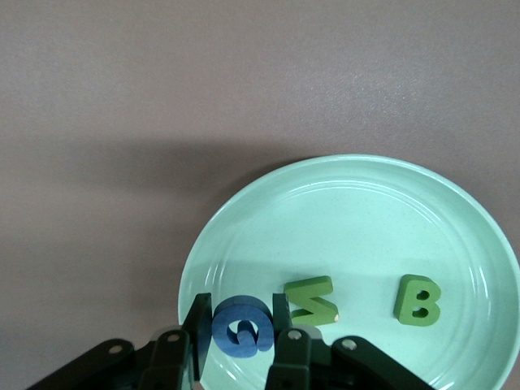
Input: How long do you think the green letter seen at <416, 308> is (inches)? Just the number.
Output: 1.2
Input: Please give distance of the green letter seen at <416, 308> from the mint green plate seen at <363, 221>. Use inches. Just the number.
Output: 2.6
